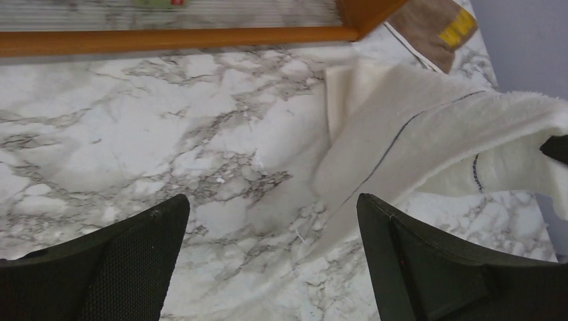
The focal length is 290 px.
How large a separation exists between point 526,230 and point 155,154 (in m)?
0.709

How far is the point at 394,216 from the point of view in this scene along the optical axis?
10.8 cm

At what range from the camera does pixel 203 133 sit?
1.079ft

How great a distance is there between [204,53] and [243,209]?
19.0 cm

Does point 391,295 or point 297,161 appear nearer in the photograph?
point 391,295

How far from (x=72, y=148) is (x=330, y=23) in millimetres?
373

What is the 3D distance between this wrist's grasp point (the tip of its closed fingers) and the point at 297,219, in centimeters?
22.2

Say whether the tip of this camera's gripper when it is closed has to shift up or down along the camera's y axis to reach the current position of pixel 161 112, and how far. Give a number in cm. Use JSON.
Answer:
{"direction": "up", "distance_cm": 7.5}

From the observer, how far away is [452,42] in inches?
20.56

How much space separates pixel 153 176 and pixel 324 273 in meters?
0.236

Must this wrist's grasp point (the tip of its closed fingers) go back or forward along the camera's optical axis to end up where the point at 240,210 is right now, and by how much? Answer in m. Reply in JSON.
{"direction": "forward", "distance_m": 0.185}

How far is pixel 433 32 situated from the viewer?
20.29 inches

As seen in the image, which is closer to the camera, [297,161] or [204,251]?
[204,251]

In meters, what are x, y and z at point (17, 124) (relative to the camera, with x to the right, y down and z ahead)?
(-0.241, -0.035, 0.257)

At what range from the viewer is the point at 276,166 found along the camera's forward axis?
0.363 m

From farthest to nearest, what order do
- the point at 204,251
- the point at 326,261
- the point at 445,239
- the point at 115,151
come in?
the point at 326,261 → the point at 204,251 → the point at 115,151 → the point at 445,239

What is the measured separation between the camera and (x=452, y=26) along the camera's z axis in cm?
51.5

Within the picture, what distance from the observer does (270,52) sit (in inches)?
15.11

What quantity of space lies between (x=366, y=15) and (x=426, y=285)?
16.25 inches

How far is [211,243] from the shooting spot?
0.315 metres

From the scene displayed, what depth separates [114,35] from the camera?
0.924 feet

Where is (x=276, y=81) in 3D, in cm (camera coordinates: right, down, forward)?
(-1.3, -10.9, 38.1)

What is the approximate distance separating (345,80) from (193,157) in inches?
9.34

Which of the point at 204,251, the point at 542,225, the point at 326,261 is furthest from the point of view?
the point at 542,225

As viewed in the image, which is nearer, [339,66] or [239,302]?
[239,302]

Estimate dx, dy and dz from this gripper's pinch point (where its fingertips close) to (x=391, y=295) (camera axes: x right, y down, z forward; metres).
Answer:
(0.045, 0.029, -0.044)

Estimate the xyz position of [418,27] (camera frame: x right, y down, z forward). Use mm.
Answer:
(231, -241, 505)
